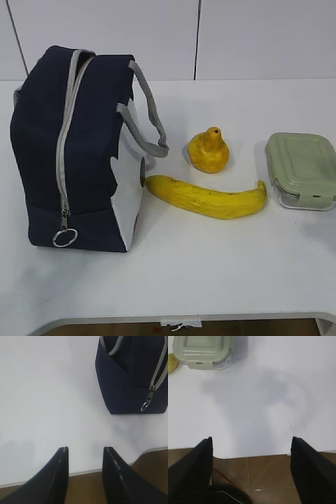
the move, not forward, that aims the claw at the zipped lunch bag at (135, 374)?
9.1 centimetres to the right, 3.1 centimetres up
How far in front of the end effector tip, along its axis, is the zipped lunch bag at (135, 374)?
About 21.9 centimetres
